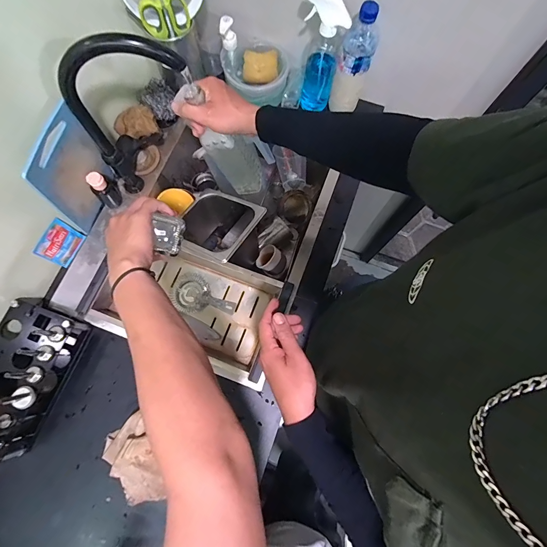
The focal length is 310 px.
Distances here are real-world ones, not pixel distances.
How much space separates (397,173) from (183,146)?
549 millimetres

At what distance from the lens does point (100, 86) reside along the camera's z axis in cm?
58.8

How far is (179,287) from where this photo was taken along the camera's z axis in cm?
67.9

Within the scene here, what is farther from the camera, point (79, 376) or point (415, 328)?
point (79, 376)

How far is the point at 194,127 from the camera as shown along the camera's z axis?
1.676 ft

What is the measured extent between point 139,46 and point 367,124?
307 millimetres

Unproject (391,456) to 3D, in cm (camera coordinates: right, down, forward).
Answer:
(9.2, 14.3, 24.4)

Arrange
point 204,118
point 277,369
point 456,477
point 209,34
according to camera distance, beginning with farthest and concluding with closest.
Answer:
point 209,34 > point 204,118 > point 277,369 > point 456,477

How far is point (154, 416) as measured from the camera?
24.3cm

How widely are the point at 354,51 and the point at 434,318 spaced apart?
0.622 m

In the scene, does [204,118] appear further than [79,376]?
No

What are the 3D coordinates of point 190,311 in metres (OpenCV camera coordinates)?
(-0.176, 0.082, 0.664)

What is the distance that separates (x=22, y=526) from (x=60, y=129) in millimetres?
655

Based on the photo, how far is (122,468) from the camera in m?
0.525

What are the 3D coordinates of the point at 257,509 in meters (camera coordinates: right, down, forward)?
(-0.012, 0.178, 0.234)

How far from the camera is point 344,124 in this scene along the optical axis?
0.434 meters

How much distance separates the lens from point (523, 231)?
0.697ft

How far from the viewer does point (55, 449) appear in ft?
1.837

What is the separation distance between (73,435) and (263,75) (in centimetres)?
82.0

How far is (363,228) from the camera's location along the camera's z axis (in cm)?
156.3

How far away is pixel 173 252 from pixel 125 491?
0.423 m

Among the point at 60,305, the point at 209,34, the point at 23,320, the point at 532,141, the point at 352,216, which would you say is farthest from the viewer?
the point at 352,216
